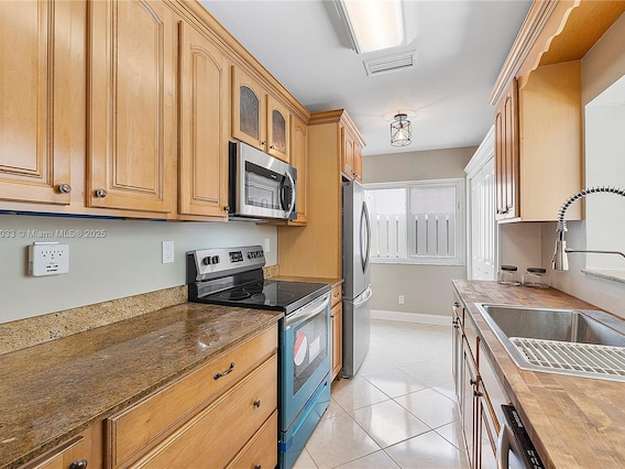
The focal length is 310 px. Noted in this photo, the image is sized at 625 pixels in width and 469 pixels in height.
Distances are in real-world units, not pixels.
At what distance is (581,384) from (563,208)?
2.39 ft

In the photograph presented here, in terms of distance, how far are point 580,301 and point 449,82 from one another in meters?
1.74

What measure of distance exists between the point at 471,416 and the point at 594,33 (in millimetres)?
1967

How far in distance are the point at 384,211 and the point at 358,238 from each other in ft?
6.35

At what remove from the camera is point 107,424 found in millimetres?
715

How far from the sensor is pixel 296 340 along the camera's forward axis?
171cm

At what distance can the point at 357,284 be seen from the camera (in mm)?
2734

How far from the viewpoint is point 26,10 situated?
2.82 feet

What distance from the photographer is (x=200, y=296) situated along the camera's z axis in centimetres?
180

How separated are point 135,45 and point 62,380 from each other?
1174 millimetres

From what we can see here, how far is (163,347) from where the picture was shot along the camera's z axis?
3.50 ft

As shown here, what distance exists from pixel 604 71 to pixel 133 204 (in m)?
2.27

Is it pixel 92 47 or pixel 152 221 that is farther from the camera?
pixel 152 221

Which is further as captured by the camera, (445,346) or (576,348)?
(445,346)

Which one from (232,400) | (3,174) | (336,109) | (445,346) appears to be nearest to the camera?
(3,174)

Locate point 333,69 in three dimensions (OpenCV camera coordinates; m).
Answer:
(0.16, -1.18, 2.20)

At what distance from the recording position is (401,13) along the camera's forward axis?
1.58 metres

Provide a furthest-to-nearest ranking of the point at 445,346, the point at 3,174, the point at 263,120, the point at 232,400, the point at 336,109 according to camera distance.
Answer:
the point at 445,346 → the point at 336,109 → the point at 263,120 → the point at 232,400 → the point at 3,174

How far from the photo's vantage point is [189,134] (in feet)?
4.81

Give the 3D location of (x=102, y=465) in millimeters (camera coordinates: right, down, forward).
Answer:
(-485, 534, 717)

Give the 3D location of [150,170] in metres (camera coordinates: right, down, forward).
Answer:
(-0.66, -0.26, 1.26)

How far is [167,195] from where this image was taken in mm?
1352
